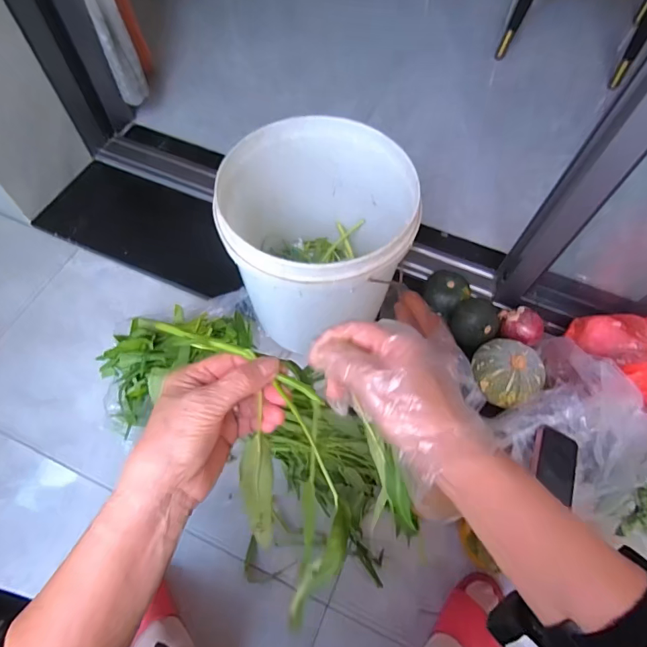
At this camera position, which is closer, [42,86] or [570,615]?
[570,615]

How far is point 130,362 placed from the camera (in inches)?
28.33

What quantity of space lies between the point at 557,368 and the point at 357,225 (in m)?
0.47

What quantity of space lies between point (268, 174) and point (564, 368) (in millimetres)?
650

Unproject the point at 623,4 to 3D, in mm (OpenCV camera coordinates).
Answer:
(1079, -1147, 1519)

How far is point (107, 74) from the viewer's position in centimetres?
100.7

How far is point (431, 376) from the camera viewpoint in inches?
10.59

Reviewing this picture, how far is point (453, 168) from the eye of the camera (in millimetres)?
1142

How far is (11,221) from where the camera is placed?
96.7 cm

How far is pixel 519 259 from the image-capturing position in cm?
79.7

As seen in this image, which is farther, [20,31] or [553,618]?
[20,31]

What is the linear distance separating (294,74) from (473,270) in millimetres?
900

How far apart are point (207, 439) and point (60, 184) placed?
1005mm

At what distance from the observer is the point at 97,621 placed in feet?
0.81

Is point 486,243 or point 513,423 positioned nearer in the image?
point 513,423

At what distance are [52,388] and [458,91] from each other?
1396 mm

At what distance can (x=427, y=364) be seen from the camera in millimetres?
272

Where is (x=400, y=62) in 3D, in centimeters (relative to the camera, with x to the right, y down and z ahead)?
(26.6, -90.4, 146.1)

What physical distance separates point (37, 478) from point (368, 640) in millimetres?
628

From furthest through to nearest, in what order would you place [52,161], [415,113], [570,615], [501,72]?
[501,72]
[415,113]
[52,161]
[570,615]

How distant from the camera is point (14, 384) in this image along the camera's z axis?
814mm

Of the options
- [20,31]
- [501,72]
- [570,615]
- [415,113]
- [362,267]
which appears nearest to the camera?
[570,615]

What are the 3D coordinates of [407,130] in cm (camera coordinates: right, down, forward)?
(23.3, -53.8, 117.9)
